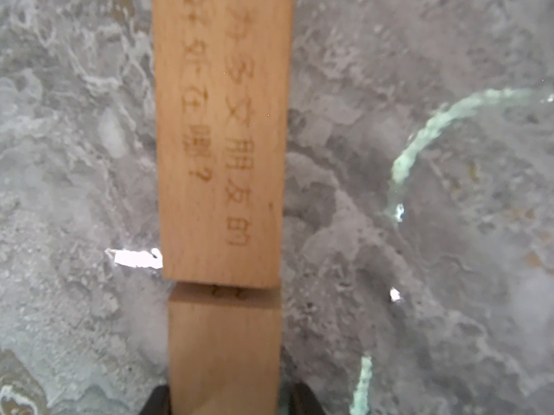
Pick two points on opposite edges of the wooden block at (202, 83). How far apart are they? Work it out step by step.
True span ≈ 2.4 cm
Opposite edges: (155, 83), (287, 83)
Span in pixels = 287 - 155 = 132 px
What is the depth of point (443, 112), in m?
0.074
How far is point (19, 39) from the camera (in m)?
0.083
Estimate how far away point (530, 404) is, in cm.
8.7
